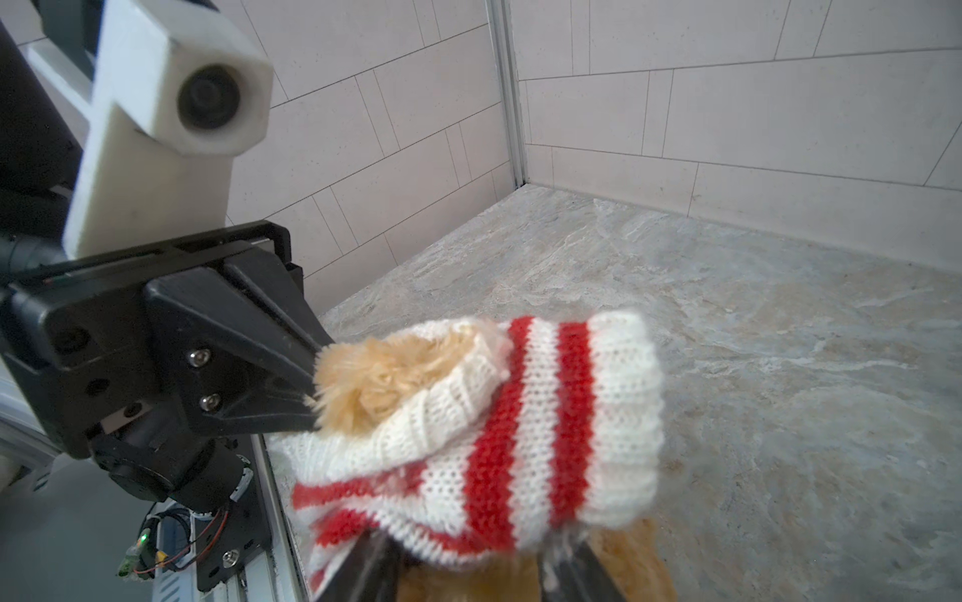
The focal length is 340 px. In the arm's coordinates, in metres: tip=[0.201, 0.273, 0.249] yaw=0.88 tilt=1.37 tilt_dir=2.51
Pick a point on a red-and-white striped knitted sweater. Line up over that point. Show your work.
Red-and-white striped knitted sweater: at (549, 458)
Spot straight below the gripper: (459, 518)
Error right in the image: about 0.027 m
Error up in the image: about -0.004 m
Image right, in the arm's axes = (cos(yaw), sin(yaw)) = (cos(0.88), sin(0.88)) = (0.637, 0.771)
Image up, in the arm's axes = (-sin(yaw), cos(yaw)) = (-0.771, 0.637)
Move = error right * image right + error up * image up = 0.027 * (0.637, 0.771) + (-0.004) * (-0.771, 0.637) = (0.020, 0.018) m
Goal = tip + move = (0.201, 0.273) + (0.020, 0.018) = (0.221, 0.291) m
Distance to move = sqrt(0.020^2 + 0.018^2) = 0.027 m
Lined up already (within 0.02 m)? 0.027 >= 0.02, so no
